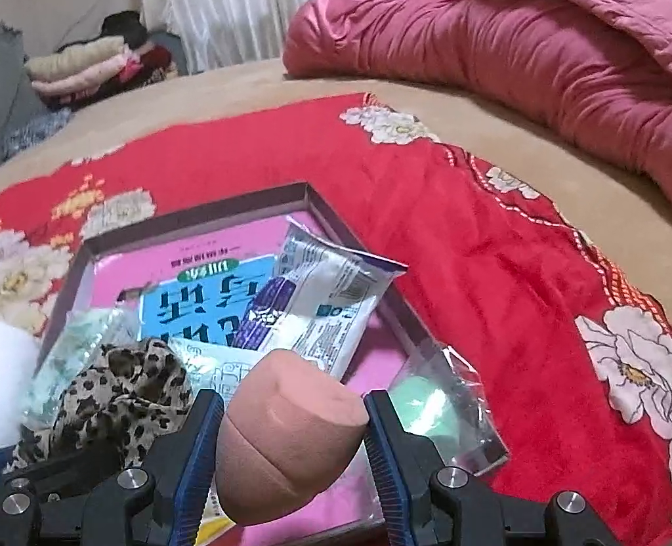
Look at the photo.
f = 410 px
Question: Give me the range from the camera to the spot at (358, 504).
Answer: It's roughly 16.0 centimetres from the lens.

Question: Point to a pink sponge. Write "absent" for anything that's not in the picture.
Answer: (290, 436)

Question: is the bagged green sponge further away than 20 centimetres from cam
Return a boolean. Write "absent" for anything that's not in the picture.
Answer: False

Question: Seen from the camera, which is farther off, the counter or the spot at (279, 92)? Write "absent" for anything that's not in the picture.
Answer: absent

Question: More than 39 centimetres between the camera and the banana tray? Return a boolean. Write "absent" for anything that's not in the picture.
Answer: absent

